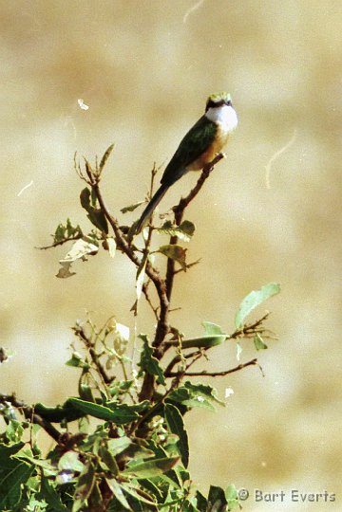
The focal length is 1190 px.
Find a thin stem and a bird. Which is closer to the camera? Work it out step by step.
Thin stem: at (215, 373), depth ~ 99.8 cm
Bird: at (196, 147), depth ~ 123.0 cm
Comparison: 99.8 < 123.0
Closer to the camera: thin stem
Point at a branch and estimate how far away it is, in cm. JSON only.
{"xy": [180, 213], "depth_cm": 101.4}
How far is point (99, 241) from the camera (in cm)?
98.4
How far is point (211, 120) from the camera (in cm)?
124.0
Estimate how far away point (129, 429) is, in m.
0.976
